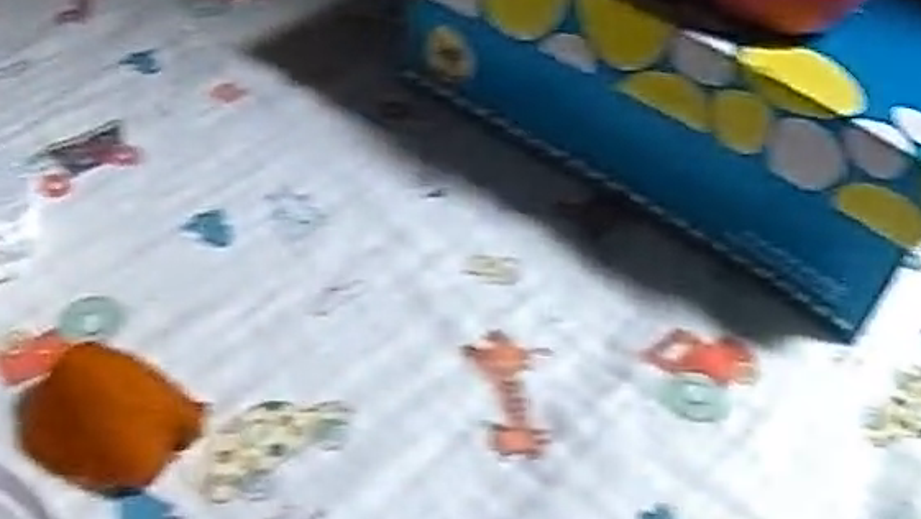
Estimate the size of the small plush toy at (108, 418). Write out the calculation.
Actual span ≈ 4.0 cm
Opposite edges: (61, 477), (151, 366)
Apparent span = sqrt((151 - 61)^2 + (477 - 366)^2) = 143 px
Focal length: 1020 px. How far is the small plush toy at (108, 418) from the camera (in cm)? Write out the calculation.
Distance = focal length * actual span / apparent span = 1020 * 4.0 / 143 = 28.5 cm
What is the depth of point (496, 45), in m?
0.369
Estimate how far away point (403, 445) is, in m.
0.297
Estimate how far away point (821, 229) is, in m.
0.324
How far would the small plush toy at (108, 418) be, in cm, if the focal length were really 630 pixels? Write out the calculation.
Distance = focal length * actual span / apparent span = 630 * 4.0 / 143 = 17.6 cm
